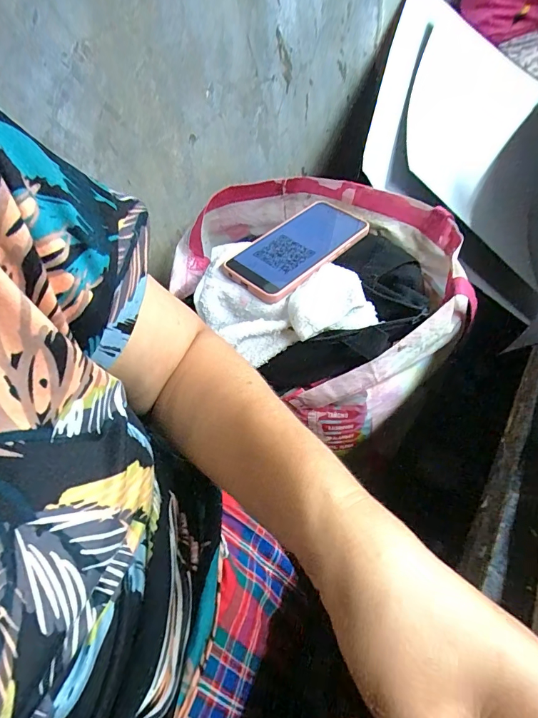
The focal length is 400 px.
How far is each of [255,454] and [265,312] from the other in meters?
0.21

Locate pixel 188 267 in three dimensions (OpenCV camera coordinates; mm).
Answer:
(-111, -127, 556)

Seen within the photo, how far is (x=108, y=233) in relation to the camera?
0.21 meters

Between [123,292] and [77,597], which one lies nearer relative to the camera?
[77,597]

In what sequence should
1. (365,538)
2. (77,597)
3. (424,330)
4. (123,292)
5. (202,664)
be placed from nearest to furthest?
(365,538) → (77,597) → (123,292) → (202,664) → (424,330)

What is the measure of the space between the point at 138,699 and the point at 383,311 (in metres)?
0.33

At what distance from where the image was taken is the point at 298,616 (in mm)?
332

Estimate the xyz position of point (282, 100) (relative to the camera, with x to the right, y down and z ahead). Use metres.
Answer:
(0.024, -0.468, 0.725)

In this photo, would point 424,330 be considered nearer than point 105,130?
Yes

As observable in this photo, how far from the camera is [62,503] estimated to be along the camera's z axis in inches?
7.31

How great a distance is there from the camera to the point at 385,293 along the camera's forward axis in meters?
0.39

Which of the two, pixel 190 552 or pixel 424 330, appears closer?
pixel 190 552

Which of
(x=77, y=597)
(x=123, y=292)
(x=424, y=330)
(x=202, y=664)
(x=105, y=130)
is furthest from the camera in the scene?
(x=105, y=130)

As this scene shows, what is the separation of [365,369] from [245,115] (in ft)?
1.70

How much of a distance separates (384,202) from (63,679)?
50.9 centimetres

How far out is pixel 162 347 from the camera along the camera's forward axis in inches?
10.42

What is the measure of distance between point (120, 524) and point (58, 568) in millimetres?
33

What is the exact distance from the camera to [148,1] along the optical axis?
470mm

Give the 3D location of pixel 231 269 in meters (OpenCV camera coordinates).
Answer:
(-0.039, -0.094, 0.419)

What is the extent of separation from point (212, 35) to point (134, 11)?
13.7cm

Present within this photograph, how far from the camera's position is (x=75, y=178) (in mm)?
203

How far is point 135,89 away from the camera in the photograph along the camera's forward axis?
0.49 meters

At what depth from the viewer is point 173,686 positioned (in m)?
0.21
